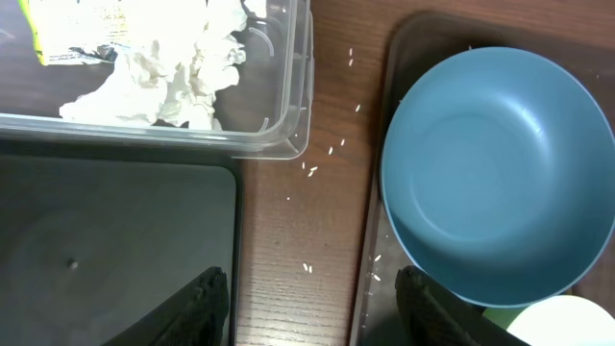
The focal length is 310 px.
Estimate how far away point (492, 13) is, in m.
0.30
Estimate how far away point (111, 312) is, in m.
0.24
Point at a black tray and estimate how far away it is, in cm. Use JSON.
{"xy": [114, 239], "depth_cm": 24.7}
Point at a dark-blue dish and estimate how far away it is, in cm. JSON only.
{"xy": [495, 173], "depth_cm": 28.8}
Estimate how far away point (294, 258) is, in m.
0.27
